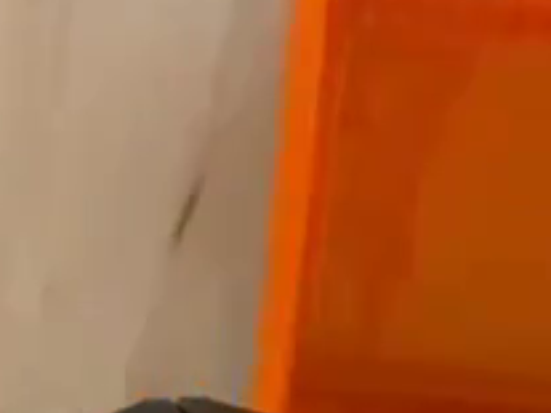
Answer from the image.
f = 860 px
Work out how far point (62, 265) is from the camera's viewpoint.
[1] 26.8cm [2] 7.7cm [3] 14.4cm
1
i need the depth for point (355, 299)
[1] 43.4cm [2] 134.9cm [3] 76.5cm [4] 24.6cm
4
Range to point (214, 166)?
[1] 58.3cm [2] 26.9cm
2
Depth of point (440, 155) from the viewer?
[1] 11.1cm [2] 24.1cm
2
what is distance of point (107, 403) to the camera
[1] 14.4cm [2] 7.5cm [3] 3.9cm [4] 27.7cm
4
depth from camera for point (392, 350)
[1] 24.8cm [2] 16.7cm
1
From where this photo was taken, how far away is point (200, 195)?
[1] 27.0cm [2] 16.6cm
1
